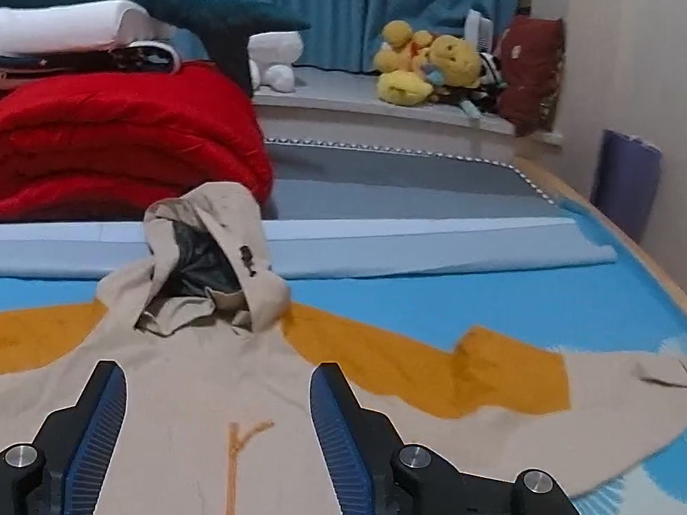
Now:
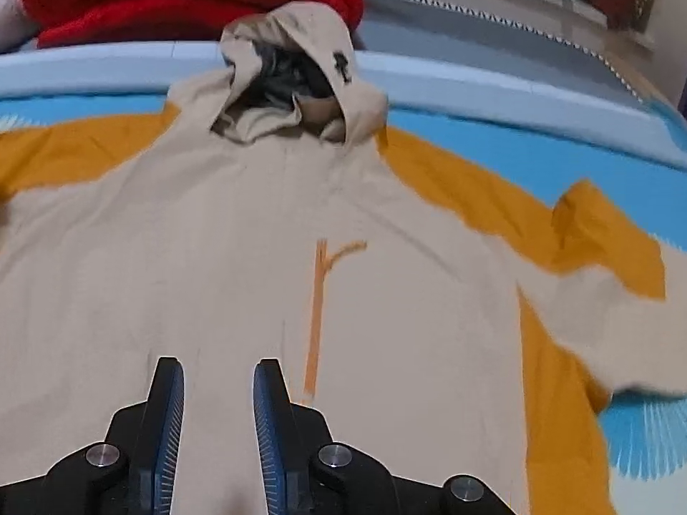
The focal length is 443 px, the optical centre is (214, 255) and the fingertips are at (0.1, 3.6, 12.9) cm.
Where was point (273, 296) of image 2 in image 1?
[194, 477]
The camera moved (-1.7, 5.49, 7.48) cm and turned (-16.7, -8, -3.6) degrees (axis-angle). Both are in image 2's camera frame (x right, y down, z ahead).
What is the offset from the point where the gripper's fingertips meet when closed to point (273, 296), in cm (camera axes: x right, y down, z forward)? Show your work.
Match in image 1: (194, 477)
Lens distortion: too large to triangulate
Estimated depth ≈ 31.9 cm
Right of the camera = (x − centre x) × depth / focal length = (273 − 214) × 31.9 / 443 = 4.2 cm
Down from the camera = (y − centre y) × depth / focal length = (296 − 255) × 31.9 / 443 = 3.0 cm
From the fingertips = (right, down, depth) − fingertips = (4.2, 3.0, 31.9) − (0.1, 3.6, 12.9) = (4.1, -0.6, 19.0) cm
Would closing now pinch that exact spot? no
